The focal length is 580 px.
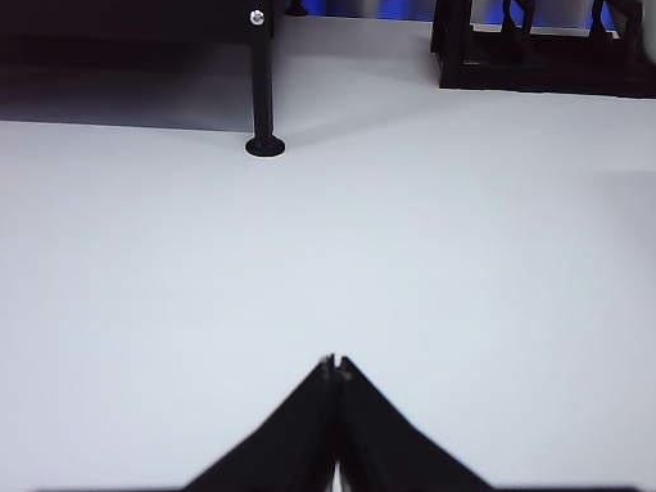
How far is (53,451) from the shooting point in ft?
0.747

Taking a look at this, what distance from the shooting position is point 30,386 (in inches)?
9.96

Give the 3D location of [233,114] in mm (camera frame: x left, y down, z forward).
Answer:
(78, -107, 481)

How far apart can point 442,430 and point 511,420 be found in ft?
0.101

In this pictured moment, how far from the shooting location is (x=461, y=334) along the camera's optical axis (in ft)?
0.935

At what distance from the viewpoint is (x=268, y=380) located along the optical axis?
25.9cm

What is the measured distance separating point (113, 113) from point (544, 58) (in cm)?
39.3

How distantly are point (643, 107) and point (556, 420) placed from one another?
38.8cm

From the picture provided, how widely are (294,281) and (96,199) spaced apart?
149 mm

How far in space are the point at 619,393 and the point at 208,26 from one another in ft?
1.010

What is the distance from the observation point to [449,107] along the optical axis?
1.670 feet

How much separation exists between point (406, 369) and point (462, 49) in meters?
0.361

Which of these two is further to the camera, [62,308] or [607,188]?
[607,188]

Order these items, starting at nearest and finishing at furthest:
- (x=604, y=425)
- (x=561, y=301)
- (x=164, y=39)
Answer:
(x=604, y=425)
(x=561, y=301)
(x=164, y=39)

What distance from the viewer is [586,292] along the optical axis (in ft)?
1.026

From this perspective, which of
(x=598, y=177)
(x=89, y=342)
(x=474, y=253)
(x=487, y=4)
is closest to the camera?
(x=89, y=342)

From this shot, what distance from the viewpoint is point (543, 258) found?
0.336 meters

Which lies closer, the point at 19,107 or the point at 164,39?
the point at 164,39

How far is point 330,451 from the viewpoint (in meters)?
0.112

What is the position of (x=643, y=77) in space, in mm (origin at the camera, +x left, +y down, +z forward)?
(-286, -152, 531)

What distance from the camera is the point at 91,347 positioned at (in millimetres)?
272

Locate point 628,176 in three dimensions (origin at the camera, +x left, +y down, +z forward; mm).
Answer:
(-214, -49, 417)

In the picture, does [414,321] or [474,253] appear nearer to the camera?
[414,321]
